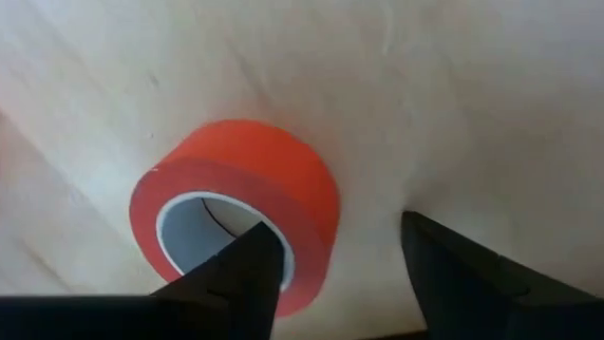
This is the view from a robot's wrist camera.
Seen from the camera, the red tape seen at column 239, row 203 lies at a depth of 8.1 centimeters.
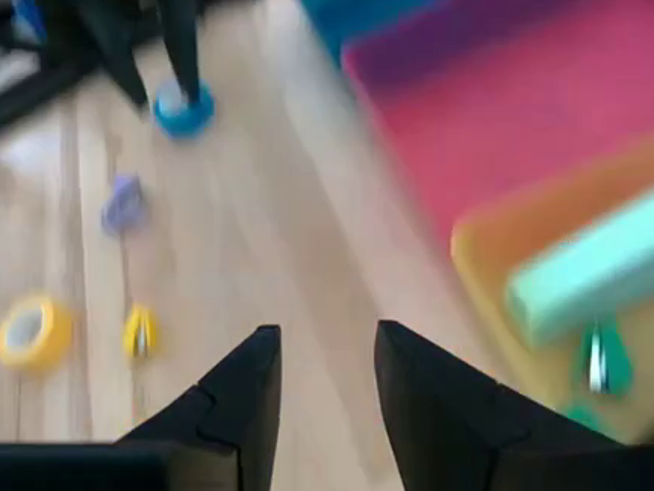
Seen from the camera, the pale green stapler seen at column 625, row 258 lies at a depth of 24.8 centimeters.
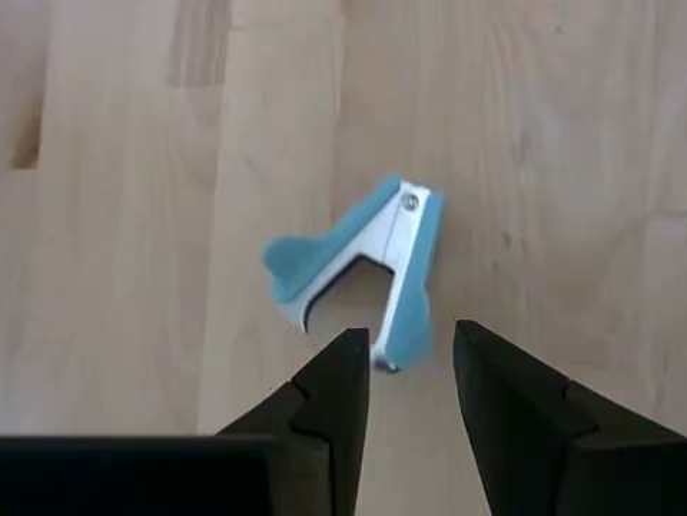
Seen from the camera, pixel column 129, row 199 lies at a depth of 18.6 centimeters.
